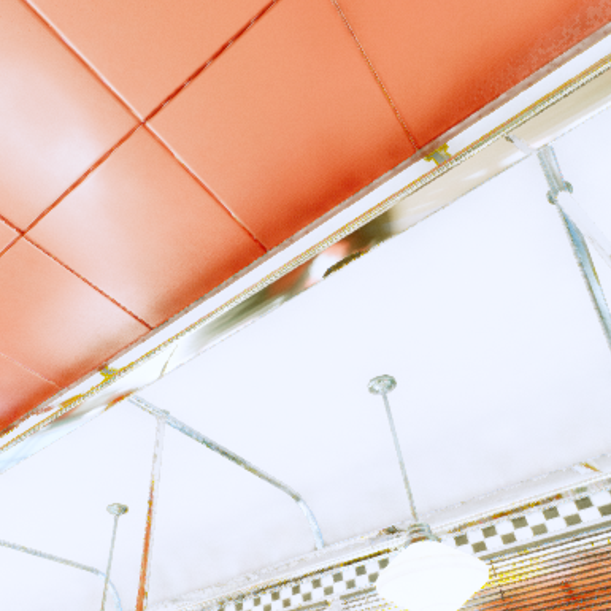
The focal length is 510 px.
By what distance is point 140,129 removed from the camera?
1.72m

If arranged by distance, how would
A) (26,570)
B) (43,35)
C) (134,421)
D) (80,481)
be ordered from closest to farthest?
1. (43,35)
2. (134,421)
3. (80,481)
4. (26,570)

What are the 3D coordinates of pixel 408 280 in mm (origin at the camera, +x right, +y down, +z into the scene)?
(411, -90, 2120)

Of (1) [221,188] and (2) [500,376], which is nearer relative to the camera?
(1) [221,188]

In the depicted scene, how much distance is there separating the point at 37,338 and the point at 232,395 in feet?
3.13

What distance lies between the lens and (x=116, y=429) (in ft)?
8.55

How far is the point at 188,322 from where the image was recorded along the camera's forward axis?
208 centimetres

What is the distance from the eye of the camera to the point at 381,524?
3.06m

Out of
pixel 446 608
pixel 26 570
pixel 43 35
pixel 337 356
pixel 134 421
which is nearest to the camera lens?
pixel 43 35

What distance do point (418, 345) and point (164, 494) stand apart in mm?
1919

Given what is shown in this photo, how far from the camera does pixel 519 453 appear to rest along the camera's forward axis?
111 inches

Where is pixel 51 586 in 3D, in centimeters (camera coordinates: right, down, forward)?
(-222, 245, 404)

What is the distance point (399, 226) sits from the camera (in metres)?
1.82

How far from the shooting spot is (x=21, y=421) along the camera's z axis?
103 inches

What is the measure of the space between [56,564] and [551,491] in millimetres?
3623

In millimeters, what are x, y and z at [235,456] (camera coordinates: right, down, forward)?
(-415, 891, 2868)

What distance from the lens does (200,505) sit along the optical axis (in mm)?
3272

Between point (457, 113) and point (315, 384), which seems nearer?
point (457, 113)

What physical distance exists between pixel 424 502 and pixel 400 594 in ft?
4.22

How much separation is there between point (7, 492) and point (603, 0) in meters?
3.64

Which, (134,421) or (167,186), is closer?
(167,186)

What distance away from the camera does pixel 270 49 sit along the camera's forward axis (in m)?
1.61

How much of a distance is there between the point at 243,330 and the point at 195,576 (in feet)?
8.05
